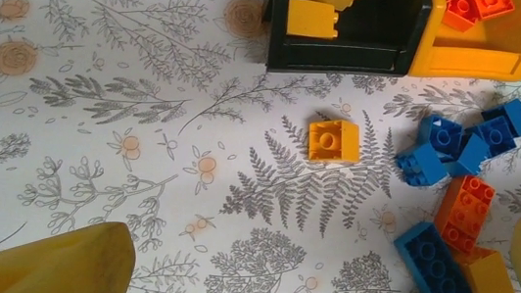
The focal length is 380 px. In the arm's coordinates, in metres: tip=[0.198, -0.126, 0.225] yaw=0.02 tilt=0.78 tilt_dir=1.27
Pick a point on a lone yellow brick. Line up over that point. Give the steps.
Lone yellow brick: pixel (332, 141)
Spot straight below the gripper: (239, 216)
Offset right in the picture ≈ 0.070 m
Offset up in the picture ≈ 0.058 m
Picture right, in the arm's axes = (cos(yaw), sin(yaw)) = (cos(0.02), sin(0.02)) = (1.000, 0.020)
Picture up, in the arm's axes = (-sin(yaw), cos(yaw)) = (-0.020, 1.000)
Move = offset right × picture right + offset up × picture up = 0.070 × (1.000, 0.020) + 0.058 × (-0.020, 1.000) = (0.069, 0.059) m
Goal = tip + move = (0.198, -0.126) + (0.069, 0.059) = (0.267, -0.067) m
Distance to move = √(0.069² + 0.059²) = 0.091 m
Lined up to begin with (within 0.02 m)? 0.091 ≥ 0.02, so no
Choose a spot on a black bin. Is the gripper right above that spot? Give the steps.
Black bin: pixel (336, 58)
Spot straight below the gripper: (239, 216)
Offset right in the picture ≈ 0.067 m
Offset up in the picture ≈ 0.121 m
Picture right, in the arm's axes = (cos(yaw), sin(yaw)) = (cos(0.02), sin(0.02)) = (1.000, 0.020)
Picture up, in the arm's axes = (-sin(yaw), cos(yaw)) = (-0.020, 1.000)
Move = offset right × picture right + offset up × picture up = 0.067 × (1.000, 0.020) + 0.121 × (-0.020, 1.000) = (0.065, 0.122) m
Goal = tip + move = (0.198, -0.126) + (0.065, 0.122) = (0.263, -0.004) m
Distance to move = √(0.065² + 0.122²) = 0.138 m
Lined up (within 0.02 m)? 0.138 ≥ 0.02, so no
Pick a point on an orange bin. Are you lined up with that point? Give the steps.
Orange bin: pixel (473, 63)
Spot straight below the gripper: (239, 216)
Offset right in the picture ≈ 0.194 m
Offset up in the picture ≈ 0.126 m
Picture right, in the arm's axes = (cos(yaw), sin(yaw)) = (cos(0.02), sin(0.02)) = (1.000, 0.020)
Picture up, in the arm's axes = (-sin(yaw), cos(yaw)) = (-0.020, 1.000)
Move = offset right × picture right + offset up × picture up = 0.194 × (1.000, 0.020) + 0.126 × (-0.020, 1.000) = (0.191, 0.130) m
Goal = tip + move = (0.198, -0.126) + (0.191, 0.130) = (0.389, 0.004) m
Distance to move = √(0.191² + 0.130²) = 0.231 m
Lined up (within 0.02 m)? 0.231 ≥ 0.02, so no
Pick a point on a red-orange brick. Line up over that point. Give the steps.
Red-orange brick: pixel (464, 212)
Spot straight below the gripper: (239, 216)
Offset right in the picture ≈ 0.184 m
Offset up in the picture ≈ 0.000 m
Picture right, in the arm's axes = (cos(yaw), sin(yaw)) = (cos(0.02), sin(0.02)) = (1.000, 0.020)
Picture up, in the arm's axes = (-sin(yaw), cos(yaw)) = (-0.020, 1.000)
Move = offset right × picture right + offset up × picture up = 0.184 × (1.000, 0.020) + 0.000 × (-0.020, 1.000) = (0.184, 0.004) m
Goal = tip + move = (0.198, -0.126) + (0.184, 0.004) = (0.382, -0.122) m
Distance to move = √(0.184² + 0.004²) = 0.184 m
Lined up to begin with (within 0.02 m)? 0.184 ≥ 0.02, so no
